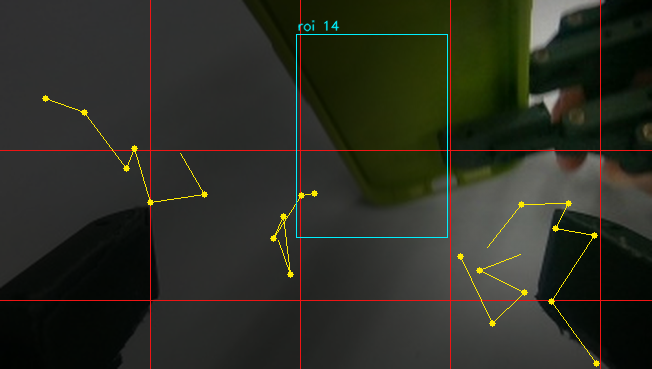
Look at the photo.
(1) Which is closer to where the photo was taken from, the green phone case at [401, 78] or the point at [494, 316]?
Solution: The green phone case at [401, 78] is in front.
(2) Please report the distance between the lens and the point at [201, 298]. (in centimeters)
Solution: About 16.6 cm from the camera.
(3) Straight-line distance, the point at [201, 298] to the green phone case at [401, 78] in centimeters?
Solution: I'd say 12.0 cm.
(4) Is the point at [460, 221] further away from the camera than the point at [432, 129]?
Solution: yes
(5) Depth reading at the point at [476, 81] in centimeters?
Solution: Roughly 15.4 cm.
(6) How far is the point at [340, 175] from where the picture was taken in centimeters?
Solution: The depth is 21.6 cm.
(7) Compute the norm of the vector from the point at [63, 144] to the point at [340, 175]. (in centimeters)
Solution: Approximately 13.8 cm.
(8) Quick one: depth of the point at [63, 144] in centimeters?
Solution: Its depth is about 18.8 cm.
